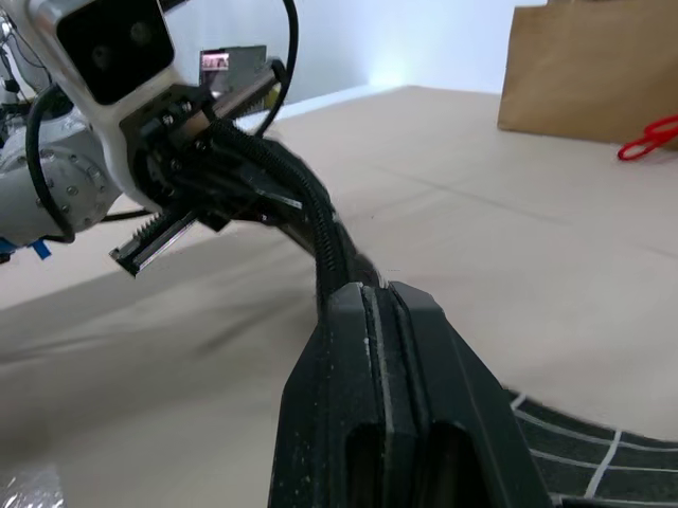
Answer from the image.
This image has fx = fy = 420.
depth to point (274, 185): 17.1cm
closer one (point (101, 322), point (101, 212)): point (101, 212)
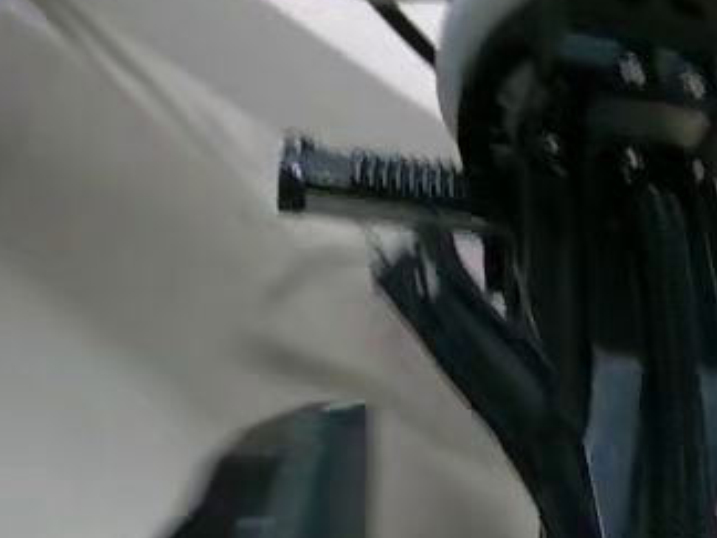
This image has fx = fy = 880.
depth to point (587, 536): 10.0cm
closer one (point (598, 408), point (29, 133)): point (598, 408)
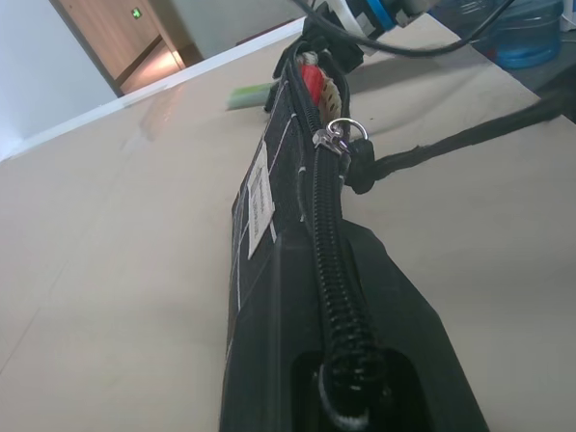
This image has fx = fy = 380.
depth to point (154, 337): 23.1cm
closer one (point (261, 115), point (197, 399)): point (197, 399)
